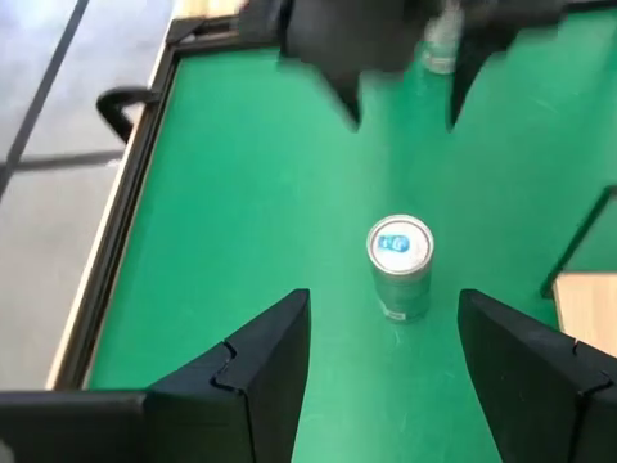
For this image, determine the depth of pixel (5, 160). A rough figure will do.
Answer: 198 centimetres
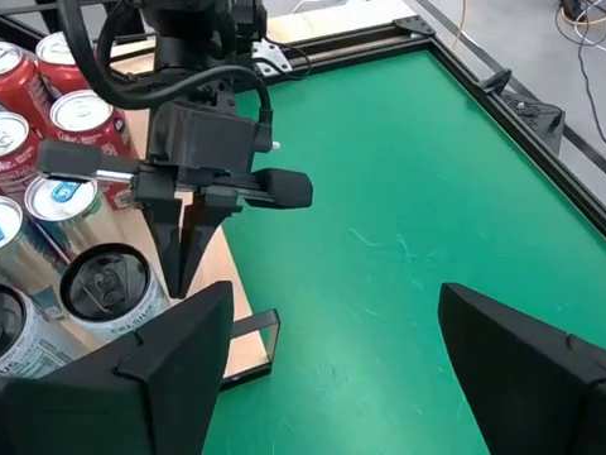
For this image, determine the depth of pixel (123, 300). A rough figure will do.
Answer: 25 centimetres
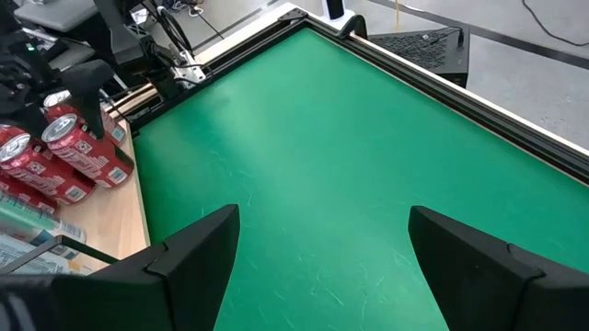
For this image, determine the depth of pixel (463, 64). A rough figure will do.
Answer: 89 centimetres
